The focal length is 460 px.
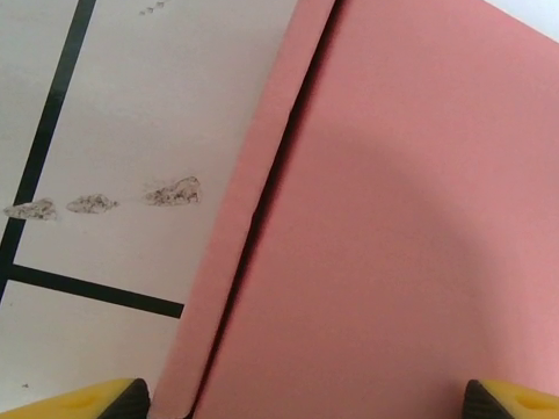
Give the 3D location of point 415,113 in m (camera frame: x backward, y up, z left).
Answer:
(-0.094, 0.020, -0.028)

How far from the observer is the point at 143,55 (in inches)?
4.89

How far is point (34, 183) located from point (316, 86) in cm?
7.5

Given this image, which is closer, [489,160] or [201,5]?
[489,160]

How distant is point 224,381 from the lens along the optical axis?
8.0 centimetres

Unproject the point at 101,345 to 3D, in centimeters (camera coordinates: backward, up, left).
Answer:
(-11.7, -3.5, 4.5)

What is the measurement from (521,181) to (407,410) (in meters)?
0.06

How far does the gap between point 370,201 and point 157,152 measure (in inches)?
2.41

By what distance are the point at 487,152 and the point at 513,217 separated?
15 mm

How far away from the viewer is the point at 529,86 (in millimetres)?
102

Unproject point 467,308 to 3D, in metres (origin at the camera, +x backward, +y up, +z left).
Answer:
(-0.093, -0.021, -0.039)

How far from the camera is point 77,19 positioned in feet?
0.40

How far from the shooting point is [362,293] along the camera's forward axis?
0.289ft

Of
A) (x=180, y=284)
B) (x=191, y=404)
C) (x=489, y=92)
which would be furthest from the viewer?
(x=180, y=284)

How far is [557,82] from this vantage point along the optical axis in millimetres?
104

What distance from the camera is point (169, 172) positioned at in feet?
0.41

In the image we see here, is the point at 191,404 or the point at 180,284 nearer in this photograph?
the point at 191,404

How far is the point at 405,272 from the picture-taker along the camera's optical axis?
0.09 m

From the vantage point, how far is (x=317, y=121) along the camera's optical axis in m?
0.09

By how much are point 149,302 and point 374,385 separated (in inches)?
2.48

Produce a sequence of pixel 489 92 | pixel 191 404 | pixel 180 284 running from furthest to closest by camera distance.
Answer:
1. pixel 180 284
2. pixel 489 92
3. pixel 191 404

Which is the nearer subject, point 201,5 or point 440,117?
point 440,117

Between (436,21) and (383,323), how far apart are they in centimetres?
6.5
